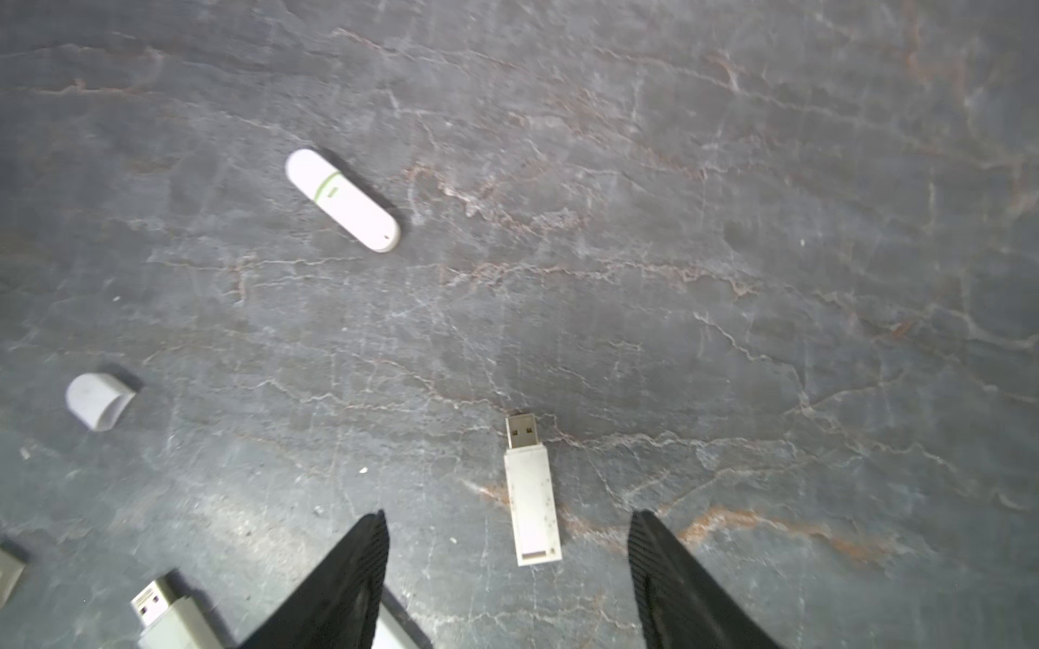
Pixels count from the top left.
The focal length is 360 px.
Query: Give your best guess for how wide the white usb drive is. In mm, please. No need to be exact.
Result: 18 mm
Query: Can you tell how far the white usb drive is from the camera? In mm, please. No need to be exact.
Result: 146 mm
